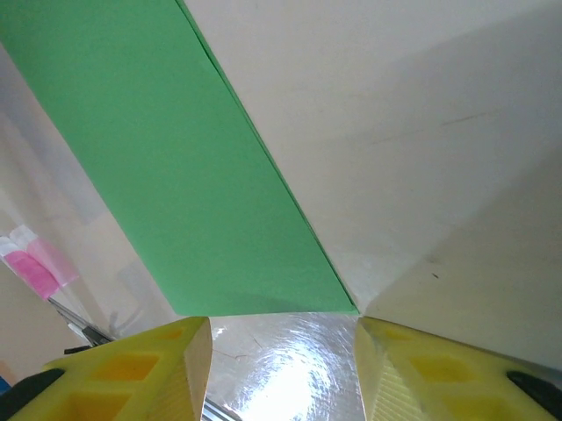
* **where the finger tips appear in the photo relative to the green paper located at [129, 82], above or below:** below
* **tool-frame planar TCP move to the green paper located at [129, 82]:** left by 44 mm, up by 61 mm
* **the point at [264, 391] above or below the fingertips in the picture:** below
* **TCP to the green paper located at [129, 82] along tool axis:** 33 mm
